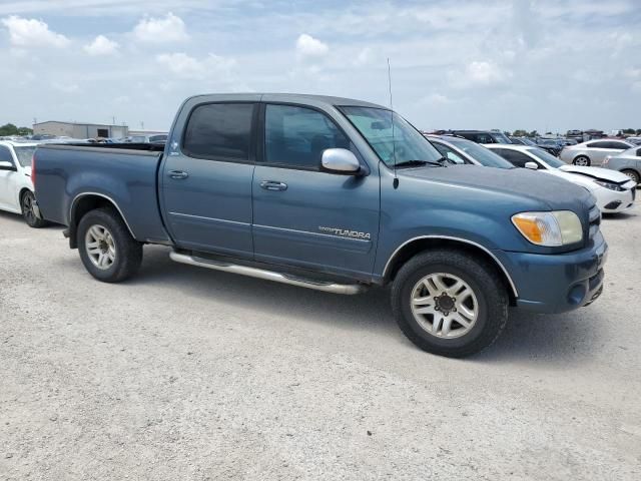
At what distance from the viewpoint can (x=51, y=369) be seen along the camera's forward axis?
3982mm

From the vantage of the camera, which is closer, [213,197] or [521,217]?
[521,217]

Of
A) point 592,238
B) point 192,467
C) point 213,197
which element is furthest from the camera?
point 213,197

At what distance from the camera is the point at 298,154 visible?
4.80 metres

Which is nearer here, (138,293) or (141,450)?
(141,450)

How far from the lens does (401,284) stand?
4.34m

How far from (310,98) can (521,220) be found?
204cm

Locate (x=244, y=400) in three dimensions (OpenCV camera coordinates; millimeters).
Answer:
(-472, 997, 3590)

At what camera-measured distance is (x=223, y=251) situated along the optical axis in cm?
525

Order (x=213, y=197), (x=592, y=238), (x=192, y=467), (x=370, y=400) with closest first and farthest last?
(x=192, y=467), (x=370, y=400), (x=592, y=238), (x=213, y=197)

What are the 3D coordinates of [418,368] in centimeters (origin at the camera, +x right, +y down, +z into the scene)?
(70, 91, 412)

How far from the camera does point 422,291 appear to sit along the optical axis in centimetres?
434

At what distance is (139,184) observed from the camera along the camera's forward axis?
557 centimetres

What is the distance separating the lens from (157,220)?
5547 millimetres

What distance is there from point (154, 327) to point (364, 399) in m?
2.08

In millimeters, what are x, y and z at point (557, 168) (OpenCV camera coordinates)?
(4719, -1427, 11461)

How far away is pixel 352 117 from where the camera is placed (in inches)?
188

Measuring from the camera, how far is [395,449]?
3092 millimetres

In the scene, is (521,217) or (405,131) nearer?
(521,217)

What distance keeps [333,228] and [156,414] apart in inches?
76.0

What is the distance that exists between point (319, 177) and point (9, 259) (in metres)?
4.72

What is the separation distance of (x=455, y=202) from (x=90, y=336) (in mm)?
3024

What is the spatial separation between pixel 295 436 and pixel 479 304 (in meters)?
1.67
